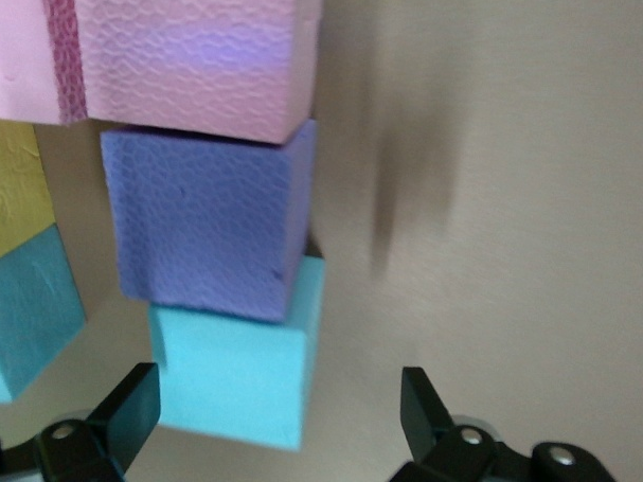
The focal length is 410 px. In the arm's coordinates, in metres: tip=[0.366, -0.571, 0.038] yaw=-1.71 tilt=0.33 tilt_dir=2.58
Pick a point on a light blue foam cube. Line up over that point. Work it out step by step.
Light blue foam cube: at (235, 371)
Spot straight below the gripper: (281, 387)
Gap right in the image ≈ -0.016 m
Gap up in the image ≈ 0.012 m
Image right, in the arm's axes = (cos(yaw), sin(yaw)) = (cos(-1.71), sin(-1.71)) = (-0.139, -0.990)
Image up, in the arm's axes = (-sin(yaw), cos(yaw)) = (0.990, -0.139)
Move = gap right × image right + gap up × image up = -0.016 × (-0.139, -0.990) + 0.012 × (0.990, -0.139) = (0.014, 0.014) m
Target = tip + move = (0.366, -0.571) + (0.014, 0.014) = (0.380, -0.557) m
Distance to move = √(0.014² + 0.014²) = 0.01980 m
Lined up to begin with (within 0.02 m)? 0.01980 < 0.02, so yes
